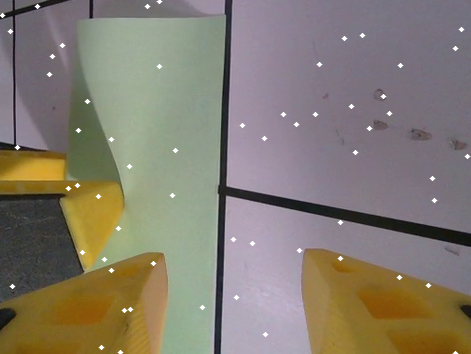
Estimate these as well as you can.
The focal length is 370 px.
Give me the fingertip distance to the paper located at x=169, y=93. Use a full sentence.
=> The Euclidean distance from the gripper fingertips to the paper located at x=169, y=93 is 10.4 cm.
